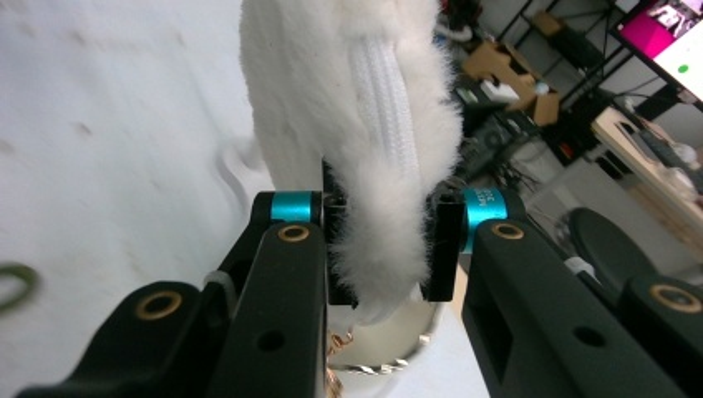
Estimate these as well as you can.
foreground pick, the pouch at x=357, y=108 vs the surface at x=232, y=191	The pouch at x=357, y=108
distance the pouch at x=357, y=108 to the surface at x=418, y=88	1.7 centimetres
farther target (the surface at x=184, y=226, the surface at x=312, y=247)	The surface at x=184, y=226
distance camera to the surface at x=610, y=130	110.0 centimetres
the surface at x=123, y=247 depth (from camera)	25.5 centimetres
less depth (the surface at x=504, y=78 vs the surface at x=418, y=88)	The surface at x=418, y=88
